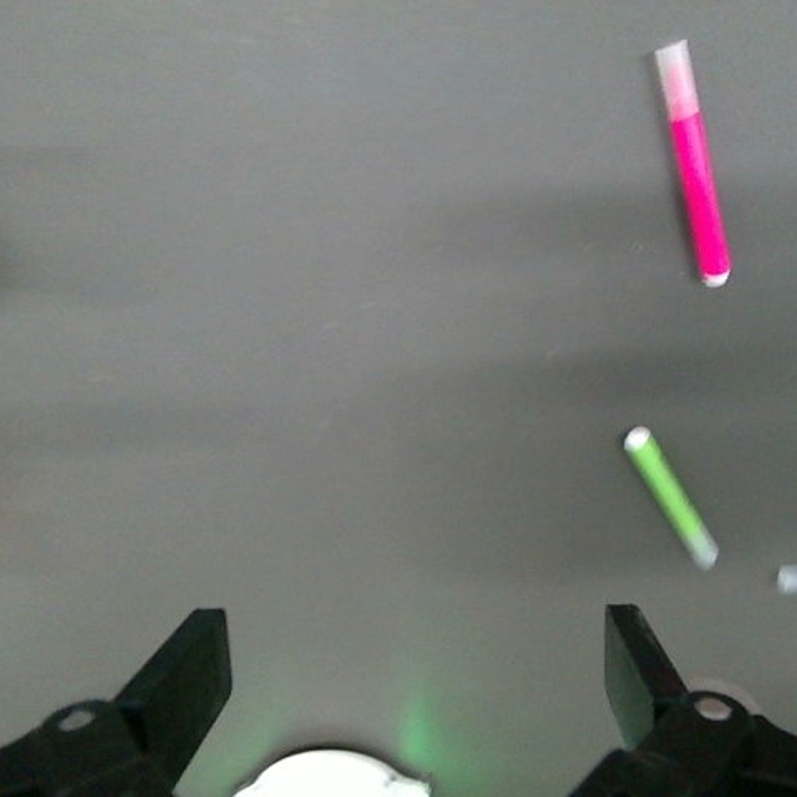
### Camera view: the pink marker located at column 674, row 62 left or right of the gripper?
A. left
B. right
B. right

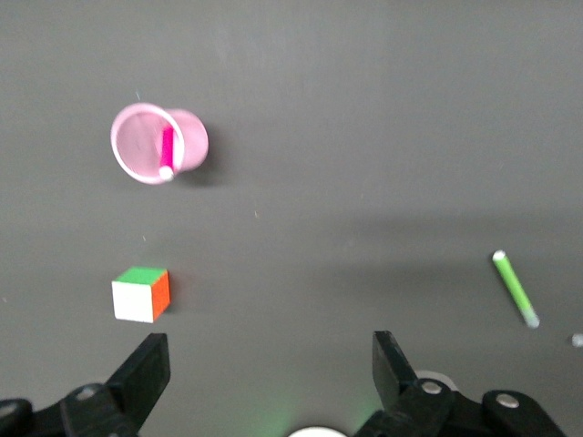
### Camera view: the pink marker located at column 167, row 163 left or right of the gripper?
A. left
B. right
A. left

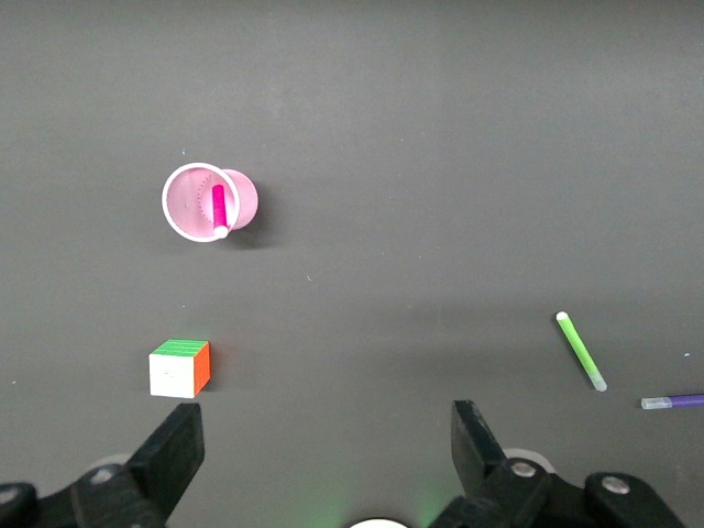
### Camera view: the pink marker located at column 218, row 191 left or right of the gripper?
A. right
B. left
B. left

